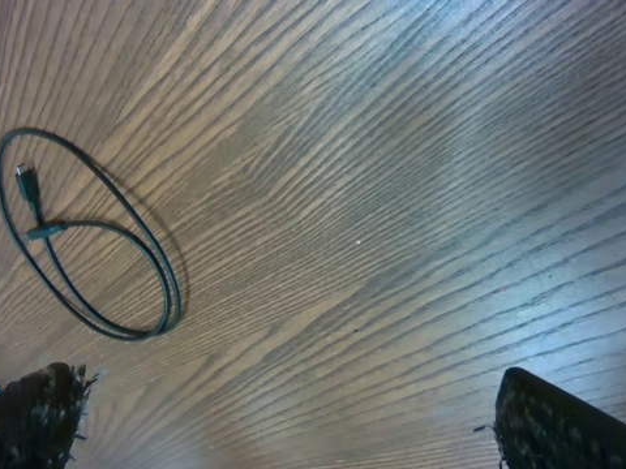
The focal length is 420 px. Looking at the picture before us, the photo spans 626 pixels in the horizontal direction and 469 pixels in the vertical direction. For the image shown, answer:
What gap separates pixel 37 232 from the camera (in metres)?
0.34

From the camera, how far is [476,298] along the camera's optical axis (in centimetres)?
21.5

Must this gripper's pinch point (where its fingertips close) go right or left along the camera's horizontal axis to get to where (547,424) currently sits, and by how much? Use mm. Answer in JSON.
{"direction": "right", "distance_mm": 49}

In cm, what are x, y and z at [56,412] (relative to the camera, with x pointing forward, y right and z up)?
(8.2, -5.2, -3.6)

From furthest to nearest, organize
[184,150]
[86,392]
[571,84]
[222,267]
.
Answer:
[86,392] > [222,267] > [184,150] > [571,84]

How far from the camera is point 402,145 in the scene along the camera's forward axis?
0.20 metres

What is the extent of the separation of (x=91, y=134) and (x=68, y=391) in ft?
0.75

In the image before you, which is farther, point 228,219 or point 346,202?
point 228,219

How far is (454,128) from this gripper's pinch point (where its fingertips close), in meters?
0.14

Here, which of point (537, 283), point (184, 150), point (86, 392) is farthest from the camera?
point (86, 392)

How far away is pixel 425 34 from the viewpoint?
0.17m

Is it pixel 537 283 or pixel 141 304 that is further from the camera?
pixel 141 304

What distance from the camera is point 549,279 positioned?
0.20 m

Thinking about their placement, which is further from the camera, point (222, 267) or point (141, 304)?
point (141, 304)

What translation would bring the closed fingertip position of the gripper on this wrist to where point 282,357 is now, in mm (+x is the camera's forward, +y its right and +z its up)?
(197, -17, -51)

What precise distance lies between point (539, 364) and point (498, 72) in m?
0.14

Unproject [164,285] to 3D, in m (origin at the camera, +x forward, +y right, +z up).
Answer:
(0.306, -0.109, -0.038)

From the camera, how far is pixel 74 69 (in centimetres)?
25.2

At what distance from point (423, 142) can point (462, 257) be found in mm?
60

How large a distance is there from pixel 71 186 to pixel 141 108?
103mm

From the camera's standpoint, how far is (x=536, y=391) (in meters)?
0.09

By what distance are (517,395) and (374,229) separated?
0.442 feet

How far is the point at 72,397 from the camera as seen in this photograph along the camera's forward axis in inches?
3.48

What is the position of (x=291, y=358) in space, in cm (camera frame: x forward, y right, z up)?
(28.9, -1.5, -8.5)

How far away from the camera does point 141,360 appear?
0.37 metres

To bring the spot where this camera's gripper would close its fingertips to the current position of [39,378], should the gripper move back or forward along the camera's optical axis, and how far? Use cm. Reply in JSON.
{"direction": "back", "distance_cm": 1.7}

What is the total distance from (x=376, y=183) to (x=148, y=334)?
23.8cm
